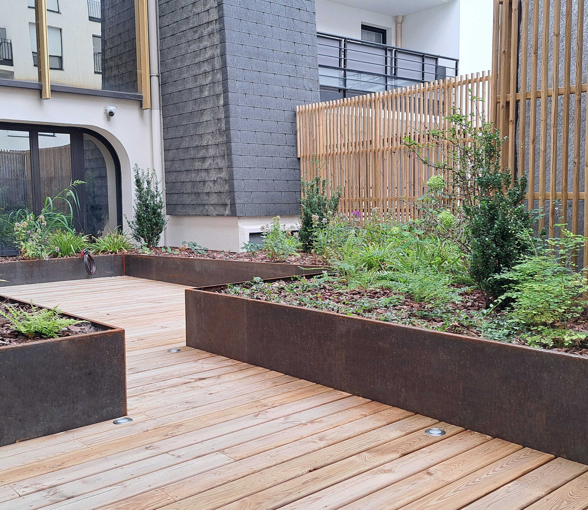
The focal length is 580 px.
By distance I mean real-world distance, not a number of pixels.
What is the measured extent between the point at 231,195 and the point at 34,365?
6273mm

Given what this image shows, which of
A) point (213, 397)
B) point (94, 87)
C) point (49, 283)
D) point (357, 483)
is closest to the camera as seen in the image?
point (357, 483)

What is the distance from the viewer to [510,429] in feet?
8.12

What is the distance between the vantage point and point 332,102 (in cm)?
880

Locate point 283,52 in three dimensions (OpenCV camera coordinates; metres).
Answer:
(-0.16, -3.21, 9.18)

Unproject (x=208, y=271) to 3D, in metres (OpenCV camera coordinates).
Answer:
(-1.08, 0.21, 7.30)

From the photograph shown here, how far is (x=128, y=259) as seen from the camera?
847 cm

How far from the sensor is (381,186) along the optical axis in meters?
8.20

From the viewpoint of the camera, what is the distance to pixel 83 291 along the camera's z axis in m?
6.93

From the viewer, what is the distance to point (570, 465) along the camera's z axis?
88.7 inches

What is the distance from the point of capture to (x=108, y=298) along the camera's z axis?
6434 millimetres

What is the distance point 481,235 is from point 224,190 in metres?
5.85

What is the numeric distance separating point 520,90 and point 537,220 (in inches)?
35.7

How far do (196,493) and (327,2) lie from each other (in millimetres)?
13679

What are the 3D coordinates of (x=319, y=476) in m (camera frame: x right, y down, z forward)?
(0.10, 0.85, 2.21)

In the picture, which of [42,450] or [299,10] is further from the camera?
[299,10]

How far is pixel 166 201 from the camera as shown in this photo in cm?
1003

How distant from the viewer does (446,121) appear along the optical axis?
736cm

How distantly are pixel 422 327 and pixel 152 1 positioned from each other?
871 cm

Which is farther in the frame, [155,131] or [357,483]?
[155,131]

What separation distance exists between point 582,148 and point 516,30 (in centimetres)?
93

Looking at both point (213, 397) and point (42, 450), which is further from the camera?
point (213, 397)

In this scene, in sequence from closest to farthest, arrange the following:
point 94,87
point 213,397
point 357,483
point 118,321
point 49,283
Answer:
point 357,483
point 213,397
point 118,321
point 49,283
point 94,87
